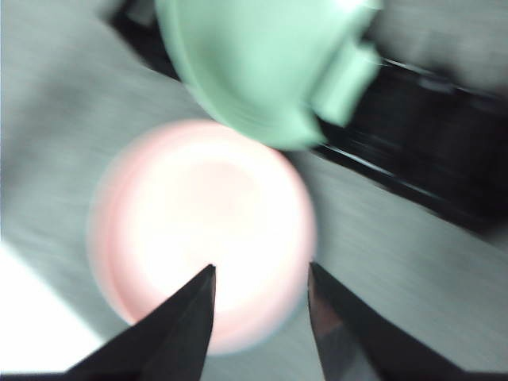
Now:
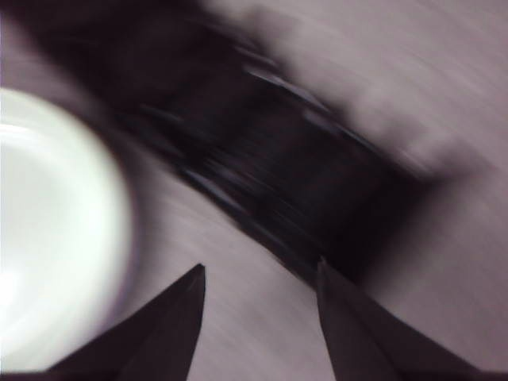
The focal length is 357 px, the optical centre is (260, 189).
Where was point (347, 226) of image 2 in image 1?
[490, 170]
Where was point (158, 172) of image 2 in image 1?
[315, 163]
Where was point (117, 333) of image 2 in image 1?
on the gripper
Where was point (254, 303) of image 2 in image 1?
[417, 249]
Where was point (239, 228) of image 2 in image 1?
[389, 192]
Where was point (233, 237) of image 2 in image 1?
[386, 200]
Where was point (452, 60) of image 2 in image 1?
out of view
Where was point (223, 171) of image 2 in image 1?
[367, 148]
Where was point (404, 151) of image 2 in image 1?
out of view
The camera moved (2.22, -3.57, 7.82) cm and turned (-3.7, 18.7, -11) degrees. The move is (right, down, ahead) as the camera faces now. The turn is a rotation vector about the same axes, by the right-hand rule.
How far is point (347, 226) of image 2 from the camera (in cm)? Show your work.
Match in image 1: (490, 170)
Lens distortion: small
Without the rotation = (490, 170) rotated by (3.7, -18.7, 11) degrees = (352, 179)
Shift in y = 179 - 226 = -47 px
Pixels from centre = 179 - 189 = -10 px
Depth = (focal length * move down - pixels from centre * move ahead) / shift = (357 * (-3.57) - (-10) * 7.82) / (-47) = (-1274.49 - (-78.2)) / (-47) = -1196.29 / (-47) = 25.5 cm
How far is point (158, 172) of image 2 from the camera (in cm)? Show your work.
Match in image 1: (315, 163)
Lens distortion: small
Without the rotation = (315, 163) rotated by (3.7, -18.7, 11) degrees = (204, 139)
Shift in x = 204 - 158 = 46 px
Pixels from centre = 204 - 260 = -56 px
Depth = (focal length * move right - pixels from centre * move ahead) / shift = (357 * 2.22 - (-56) * 7.82) / 46 = (792.54 - (-437.92)) / 46 = 1230.46 / 46 = 26.7 cm
